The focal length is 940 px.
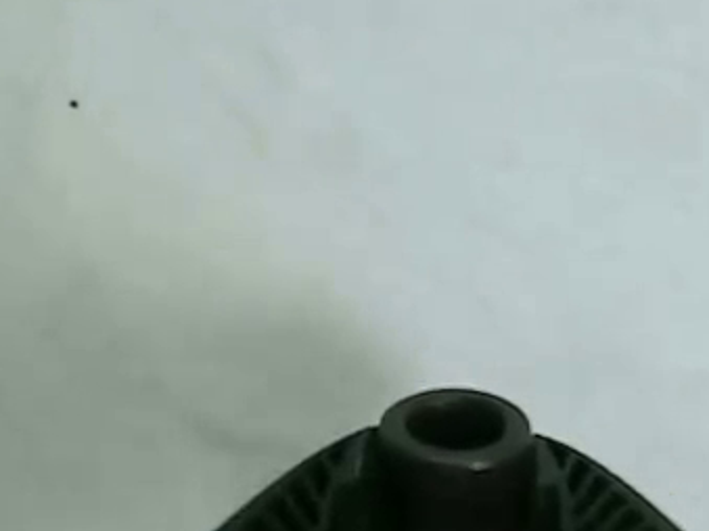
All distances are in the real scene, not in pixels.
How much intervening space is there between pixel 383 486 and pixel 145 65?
67 mm

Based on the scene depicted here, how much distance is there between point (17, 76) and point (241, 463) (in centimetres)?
6.2

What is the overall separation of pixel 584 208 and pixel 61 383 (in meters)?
0.08

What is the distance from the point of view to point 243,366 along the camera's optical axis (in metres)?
0.14

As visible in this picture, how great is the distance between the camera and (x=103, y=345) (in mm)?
142

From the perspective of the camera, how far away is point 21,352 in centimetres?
14.2

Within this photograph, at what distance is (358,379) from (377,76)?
0.04 m

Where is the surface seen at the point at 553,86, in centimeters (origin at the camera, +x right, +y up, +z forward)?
(3.0, 2.7, 14.0)

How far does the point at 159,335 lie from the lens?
14.2 cm

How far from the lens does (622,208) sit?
0.467 feet

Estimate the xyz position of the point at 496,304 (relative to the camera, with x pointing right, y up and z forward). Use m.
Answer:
(0.022, -0.006, 0.143)

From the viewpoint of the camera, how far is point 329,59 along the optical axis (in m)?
0.14

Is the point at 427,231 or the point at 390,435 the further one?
the point at 427,231

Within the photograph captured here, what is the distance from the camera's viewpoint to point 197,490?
0.478 feet

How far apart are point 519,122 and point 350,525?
0.212ft

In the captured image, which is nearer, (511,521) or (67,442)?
(511,521)

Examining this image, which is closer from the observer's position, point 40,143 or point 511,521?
point 511,521

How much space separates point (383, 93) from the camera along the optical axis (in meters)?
0.14

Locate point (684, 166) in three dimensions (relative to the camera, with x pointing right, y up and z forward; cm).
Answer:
(5.1, 1.6, 14.2)

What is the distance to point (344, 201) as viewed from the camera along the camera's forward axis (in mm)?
141

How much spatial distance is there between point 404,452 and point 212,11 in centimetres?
6.8
